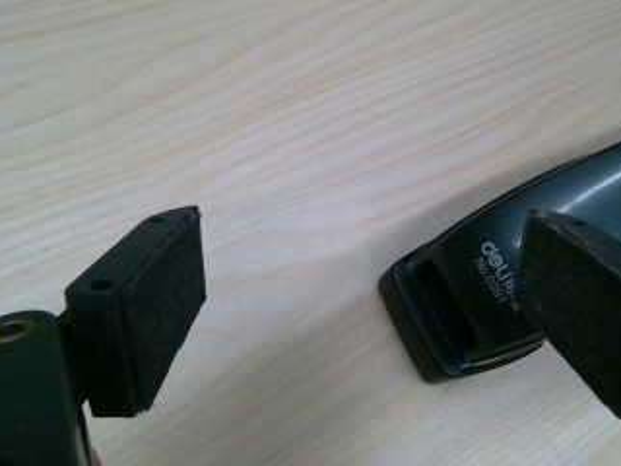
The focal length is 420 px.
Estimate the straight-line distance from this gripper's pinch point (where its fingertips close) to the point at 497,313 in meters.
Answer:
0.053

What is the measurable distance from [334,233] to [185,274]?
0.293ft

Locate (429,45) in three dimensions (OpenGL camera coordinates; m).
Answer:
(0.066, 0.103, -0.227)

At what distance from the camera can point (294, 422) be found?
14.3 centimetres

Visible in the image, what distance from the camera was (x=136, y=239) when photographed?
0.280 feet

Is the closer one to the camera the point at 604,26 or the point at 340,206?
the point at 340,206

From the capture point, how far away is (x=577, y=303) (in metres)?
0.079

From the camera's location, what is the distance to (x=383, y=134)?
0.647 ft

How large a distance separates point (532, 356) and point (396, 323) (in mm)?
56

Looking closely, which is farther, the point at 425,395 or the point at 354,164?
the point at 354,164

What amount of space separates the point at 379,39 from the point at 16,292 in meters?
0.201

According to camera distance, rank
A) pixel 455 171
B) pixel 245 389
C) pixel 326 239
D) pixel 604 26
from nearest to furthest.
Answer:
pixel 245 389, pixel 326 239, pixel 455 171, pixel 604 26

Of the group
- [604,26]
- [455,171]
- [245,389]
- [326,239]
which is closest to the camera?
[245,389]

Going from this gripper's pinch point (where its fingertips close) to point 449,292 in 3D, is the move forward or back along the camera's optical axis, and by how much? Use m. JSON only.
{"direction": "forward", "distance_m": 0.029}

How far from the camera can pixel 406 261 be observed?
0.513 ft

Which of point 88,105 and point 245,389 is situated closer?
point 245,389

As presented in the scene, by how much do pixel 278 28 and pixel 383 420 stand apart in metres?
0.192

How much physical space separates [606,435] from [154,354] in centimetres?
16.4

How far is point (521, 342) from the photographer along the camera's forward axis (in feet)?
0.424

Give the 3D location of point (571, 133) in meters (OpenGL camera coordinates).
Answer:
(0.136, 0.052, -0.211)

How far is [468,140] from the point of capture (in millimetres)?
201

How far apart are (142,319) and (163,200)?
0.107 m

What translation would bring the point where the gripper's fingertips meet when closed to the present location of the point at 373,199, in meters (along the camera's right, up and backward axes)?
(0.012, 0.017, -0.071)

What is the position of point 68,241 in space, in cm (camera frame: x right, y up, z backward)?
(-9.1, -0.3, -16.2)

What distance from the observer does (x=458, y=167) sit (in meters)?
0.194

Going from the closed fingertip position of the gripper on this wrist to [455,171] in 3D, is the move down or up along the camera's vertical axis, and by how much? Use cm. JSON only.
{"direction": "up", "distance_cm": 3.0}

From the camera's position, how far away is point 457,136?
0.202m
